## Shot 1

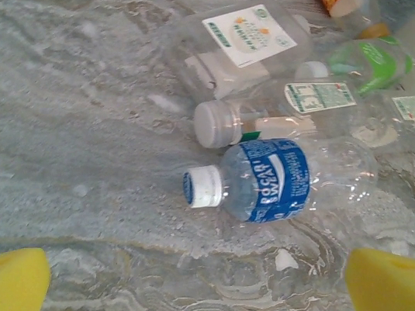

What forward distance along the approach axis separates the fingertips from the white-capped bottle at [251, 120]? 0.18 m
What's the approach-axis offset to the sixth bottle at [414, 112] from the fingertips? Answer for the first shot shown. 0.22 m
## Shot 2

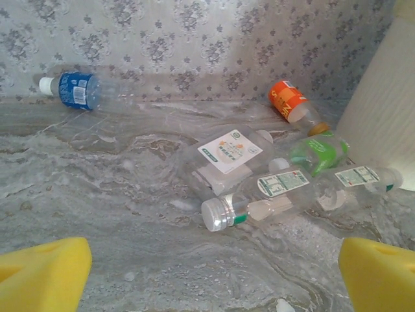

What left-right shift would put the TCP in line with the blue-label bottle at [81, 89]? left 0.23 m
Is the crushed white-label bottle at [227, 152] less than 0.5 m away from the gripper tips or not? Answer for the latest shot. yes
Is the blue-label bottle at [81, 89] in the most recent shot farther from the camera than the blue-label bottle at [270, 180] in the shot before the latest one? yes
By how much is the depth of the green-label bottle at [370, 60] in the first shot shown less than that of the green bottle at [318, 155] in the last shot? 0.08 m
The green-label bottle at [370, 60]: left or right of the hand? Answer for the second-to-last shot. right
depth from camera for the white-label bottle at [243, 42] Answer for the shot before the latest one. 0.29 m
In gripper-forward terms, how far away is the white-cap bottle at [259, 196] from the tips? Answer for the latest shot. 0.20 m
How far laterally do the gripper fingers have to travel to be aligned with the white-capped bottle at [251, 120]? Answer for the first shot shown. right 0.05 m
